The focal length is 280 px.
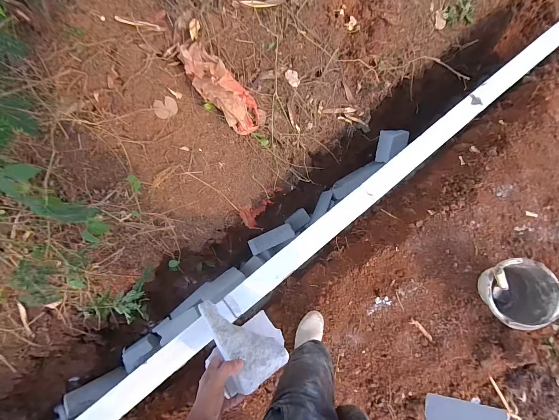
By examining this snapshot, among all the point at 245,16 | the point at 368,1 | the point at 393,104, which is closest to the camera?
the point at 245,16

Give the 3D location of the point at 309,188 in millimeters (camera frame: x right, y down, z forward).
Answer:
(154, -109, 1454)

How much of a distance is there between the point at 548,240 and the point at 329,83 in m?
1.181

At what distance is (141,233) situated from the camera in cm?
101.3

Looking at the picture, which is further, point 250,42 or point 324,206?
point 324,206

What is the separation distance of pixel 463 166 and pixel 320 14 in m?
0.997

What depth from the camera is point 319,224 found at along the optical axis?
145.1cm

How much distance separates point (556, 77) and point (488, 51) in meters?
0.396

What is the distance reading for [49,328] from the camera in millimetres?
993

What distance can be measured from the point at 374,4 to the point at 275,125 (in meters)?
0.705

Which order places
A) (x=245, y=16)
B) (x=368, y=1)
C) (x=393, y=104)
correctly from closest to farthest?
1. (x=245, y=16)
2. (x=368, y=1)
3. (x=393, y=104)

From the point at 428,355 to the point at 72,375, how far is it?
1.445 meters

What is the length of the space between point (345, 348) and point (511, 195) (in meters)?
1.050

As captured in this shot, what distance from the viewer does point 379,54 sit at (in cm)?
123.6

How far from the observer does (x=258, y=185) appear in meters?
1.140

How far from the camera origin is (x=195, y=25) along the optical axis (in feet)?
3.166

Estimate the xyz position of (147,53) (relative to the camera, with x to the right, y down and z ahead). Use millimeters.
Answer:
(-440, -520, 945)

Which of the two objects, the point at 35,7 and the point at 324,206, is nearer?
the point at 35,7

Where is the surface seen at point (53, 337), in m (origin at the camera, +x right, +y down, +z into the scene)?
(-0.803, 0.452, 1.008)

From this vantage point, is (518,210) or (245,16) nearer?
(245,16)

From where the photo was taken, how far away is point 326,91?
1.187 metres

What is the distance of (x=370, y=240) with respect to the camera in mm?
1346

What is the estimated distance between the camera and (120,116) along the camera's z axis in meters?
0.935
